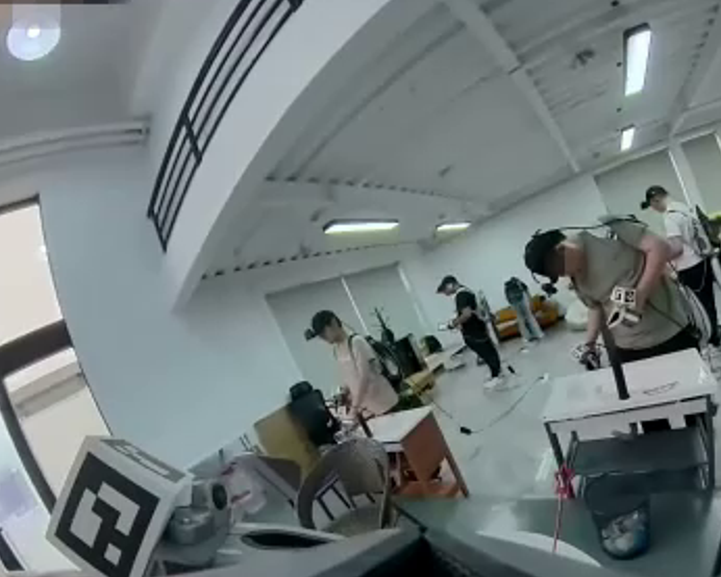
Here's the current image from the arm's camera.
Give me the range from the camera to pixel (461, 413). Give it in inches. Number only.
132.1

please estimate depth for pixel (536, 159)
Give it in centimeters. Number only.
426.0

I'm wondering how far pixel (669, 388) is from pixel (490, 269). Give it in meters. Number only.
4.906

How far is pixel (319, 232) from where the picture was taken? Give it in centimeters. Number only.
449.2

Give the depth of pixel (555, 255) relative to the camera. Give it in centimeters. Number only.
129.5

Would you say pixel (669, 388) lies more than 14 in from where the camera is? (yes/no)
yes

